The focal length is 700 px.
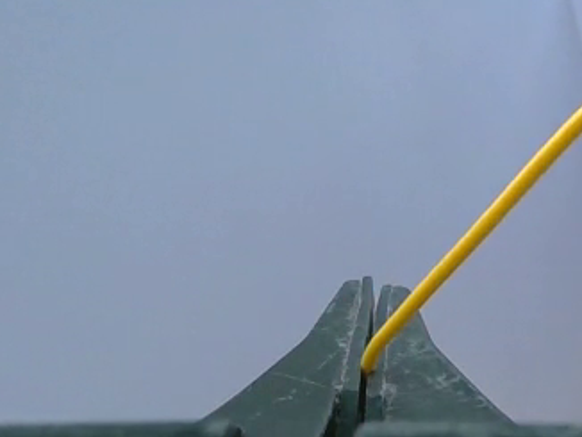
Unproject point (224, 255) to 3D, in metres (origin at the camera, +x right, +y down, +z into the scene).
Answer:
(-0.059, 0.034, 0.662)

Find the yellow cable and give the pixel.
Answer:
[579,120]

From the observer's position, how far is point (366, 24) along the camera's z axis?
754 mm

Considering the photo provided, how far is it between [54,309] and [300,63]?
32.5 centimetres

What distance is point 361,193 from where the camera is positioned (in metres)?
0.735

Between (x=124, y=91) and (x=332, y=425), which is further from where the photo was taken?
(x=124, y=91)

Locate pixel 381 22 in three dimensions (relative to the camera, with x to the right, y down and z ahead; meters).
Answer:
(0.100, -0.216, 0.762)

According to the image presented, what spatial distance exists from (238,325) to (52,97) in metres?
0.252

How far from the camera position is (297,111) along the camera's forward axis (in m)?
0.708

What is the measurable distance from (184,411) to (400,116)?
376 millimetres

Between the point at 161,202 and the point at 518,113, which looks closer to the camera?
the point at 161,202

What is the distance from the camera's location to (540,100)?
86.6cm

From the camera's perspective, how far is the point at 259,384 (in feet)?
0.296

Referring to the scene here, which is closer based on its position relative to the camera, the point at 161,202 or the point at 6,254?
the point at 6,254

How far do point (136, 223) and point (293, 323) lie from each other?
0.176 metres

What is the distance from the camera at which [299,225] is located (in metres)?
0.700

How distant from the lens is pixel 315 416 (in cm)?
7.8

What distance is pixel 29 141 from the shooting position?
1.959 feet
